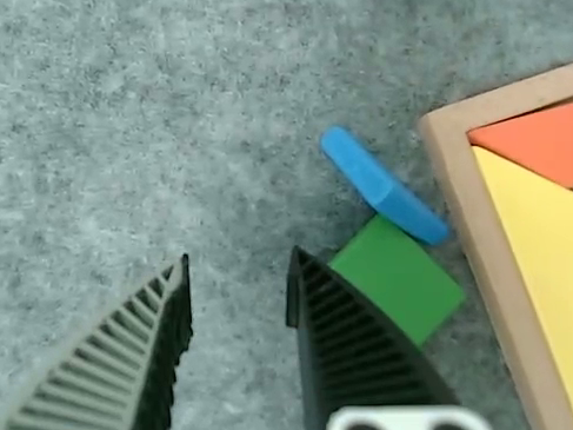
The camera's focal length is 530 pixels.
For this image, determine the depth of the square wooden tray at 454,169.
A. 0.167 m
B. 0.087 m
A.
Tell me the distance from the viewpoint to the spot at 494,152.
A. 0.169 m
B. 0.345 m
A.
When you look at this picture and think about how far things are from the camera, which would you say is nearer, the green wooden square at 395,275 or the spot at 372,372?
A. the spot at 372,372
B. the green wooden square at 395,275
A.
